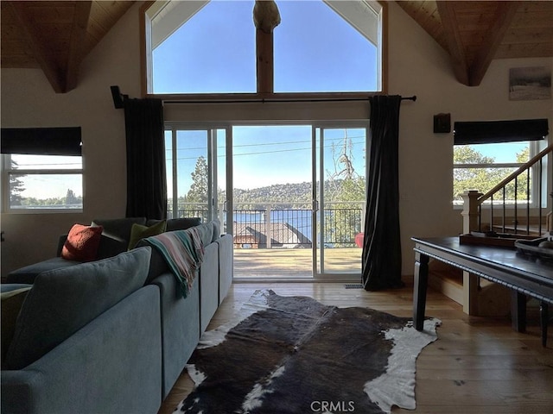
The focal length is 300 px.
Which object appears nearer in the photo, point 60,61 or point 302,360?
point 302,360

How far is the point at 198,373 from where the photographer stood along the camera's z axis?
180cm

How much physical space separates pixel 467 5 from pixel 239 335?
13.4ft

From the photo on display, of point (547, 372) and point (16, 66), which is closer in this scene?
point (547, 372)

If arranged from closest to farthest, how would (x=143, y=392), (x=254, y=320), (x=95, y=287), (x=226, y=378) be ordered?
(x=95, y=287) → (x=143, y=392) → (x=226, y=378) → (x=254, y=320)

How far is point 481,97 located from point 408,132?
3.37 ft

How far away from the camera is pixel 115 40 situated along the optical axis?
3791 mm

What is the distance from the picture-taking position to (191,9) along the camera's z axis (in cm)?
395

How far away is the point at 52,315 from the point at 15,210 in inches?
164

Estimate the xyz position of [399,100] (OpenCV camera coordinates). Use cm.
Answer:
(152, -131, 368)

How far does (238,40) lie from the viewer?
3885 millimetres

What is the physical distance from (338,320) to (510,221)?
273cm

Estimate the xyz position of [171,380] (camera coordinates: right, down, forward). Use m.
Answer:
(-0.55, 0.92, 1.57)

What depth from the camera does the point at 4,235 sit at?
3.83 meters

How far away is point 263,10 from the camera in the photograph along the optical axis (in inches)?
128

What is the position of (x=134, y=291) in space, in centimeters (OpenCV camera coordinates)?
(-62, 37, 131)

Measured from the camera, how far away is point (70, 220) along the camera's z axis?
3871mm

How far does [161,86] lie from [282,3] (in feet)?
6.27

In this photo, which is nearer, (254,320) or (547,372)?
(547,372)

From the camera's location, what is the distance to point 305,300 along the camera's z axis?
3100 millimetres

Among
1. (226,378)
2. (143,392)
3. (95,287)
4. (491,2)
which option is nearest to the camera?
(95,287)

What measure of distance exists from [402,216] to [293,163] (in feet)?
9.20

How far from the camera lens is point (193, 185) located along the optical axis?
394cm
